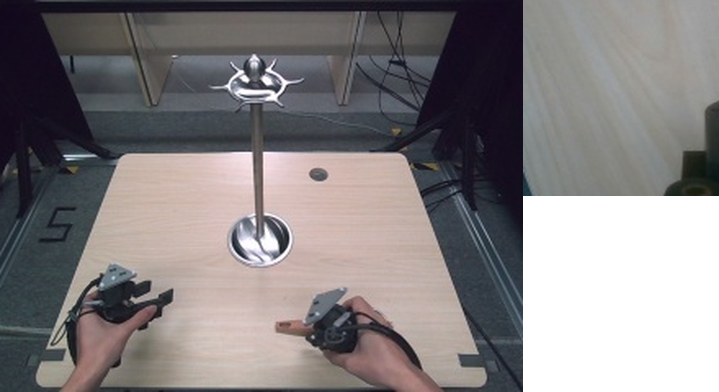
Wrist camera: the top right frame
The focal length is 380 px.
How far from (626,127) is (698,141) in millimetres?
28

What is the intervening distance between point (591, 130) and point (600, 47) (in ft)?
0.105

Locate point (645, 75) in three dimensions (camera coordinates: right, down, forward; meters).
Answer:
(0.010, -0.009, 0.145)

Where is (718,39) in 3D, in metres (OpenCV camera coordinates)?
(0.037, -0.023, 0.142)

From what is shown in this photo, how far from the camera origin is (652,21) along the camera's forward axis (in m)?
0.148

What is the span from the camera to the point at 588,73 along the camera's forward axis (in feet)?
0.489

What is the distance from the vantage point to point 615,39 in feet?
0.491

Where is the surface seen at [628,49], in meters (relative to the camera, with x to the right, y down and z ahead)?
(0.003, -0.019, 0.148)

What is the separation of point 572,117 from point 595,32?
34 millimetres

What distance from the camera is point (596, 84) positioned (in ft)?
0.485

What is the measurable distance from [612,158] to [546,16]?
61 millimetres

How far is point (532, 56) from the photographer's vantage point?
15.5 centimetres

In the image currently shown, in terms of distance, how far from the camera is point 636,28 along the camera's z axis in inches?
5.85

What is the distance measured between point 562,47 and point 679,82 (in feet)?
0.155

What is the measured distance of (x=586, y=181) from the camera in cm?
14.3

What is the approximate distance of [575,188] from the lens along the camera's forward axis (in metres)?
0.143

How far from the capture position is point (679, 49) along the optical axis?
0.144m
